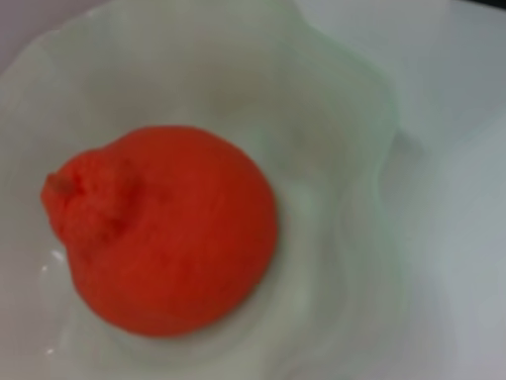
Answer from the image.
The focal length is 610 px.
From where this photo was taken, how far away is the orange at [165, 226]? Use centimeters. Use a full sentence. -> The range from the camera to the orange at [165, 226] is 21.3 cm.
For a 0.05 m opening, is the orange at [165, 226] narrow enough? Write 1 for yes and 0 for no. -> 0
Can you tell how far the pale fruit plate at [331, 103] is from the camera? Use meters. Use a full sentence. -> The camera is separated from the pale fruit plate at [331, 103] by 0.240 m.
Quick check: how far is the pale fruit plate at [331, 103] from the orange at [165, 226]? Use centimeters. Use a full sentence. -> The direct distance between the pale fruit plate at [331, 103] and the orange at [165, 226] works out to 7.8 cm.
